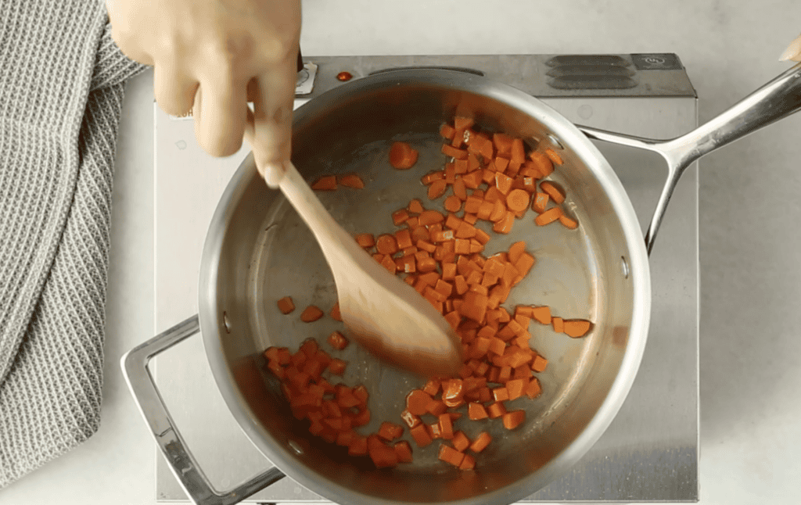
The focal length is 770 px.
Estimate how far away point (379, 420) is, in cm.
51.9
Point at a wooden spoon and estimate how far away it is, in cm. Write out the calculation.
Position in the image: (377, 295)
Edge pixels: (281, 178), (444, 375)
Span in the image = √((444 - 281)² + (375 - 178)²) = 256 px
True span ≈ 15.5 cm
Distance from the camera = focal length × true span / span in the image = 770 × 15.5 / 256 = 46.6 cm
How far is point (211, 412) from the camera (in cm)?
51.1
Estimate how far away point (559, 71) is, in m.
0.523
